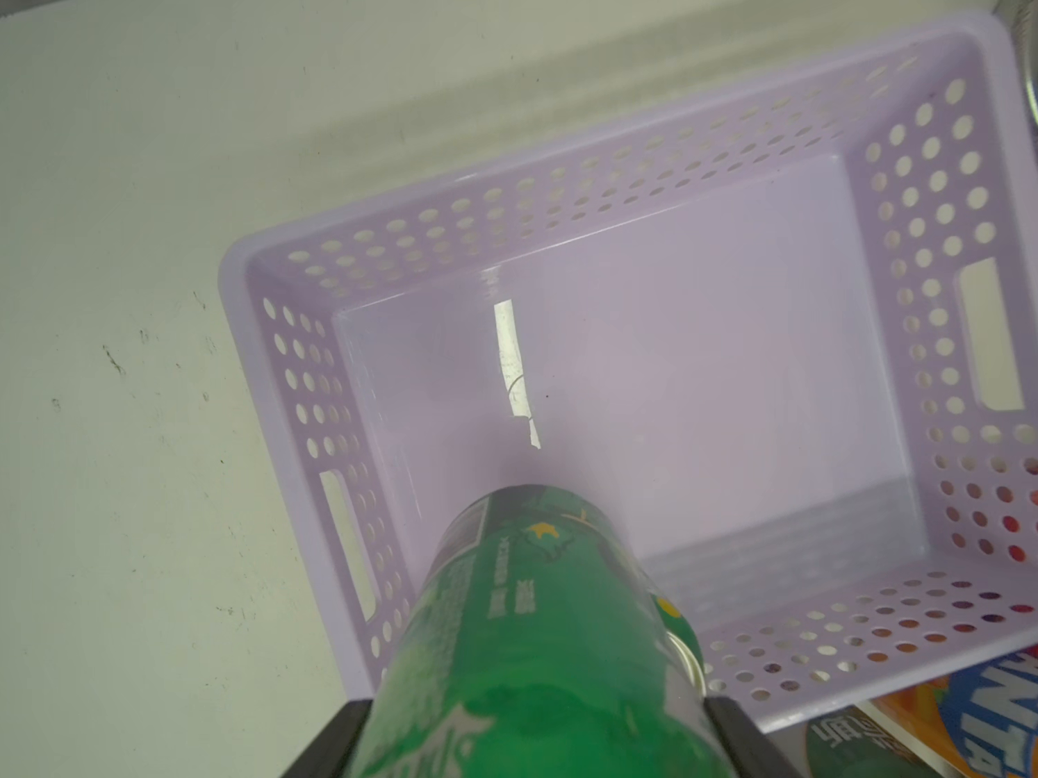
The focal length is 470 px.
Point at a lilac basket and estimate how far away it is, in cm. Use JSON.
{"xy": [720, 314], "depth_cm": 27.7}
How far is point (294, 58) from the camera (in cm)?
26.6
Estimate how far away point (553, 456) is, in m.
0.279
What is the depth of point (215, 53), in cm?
26.5
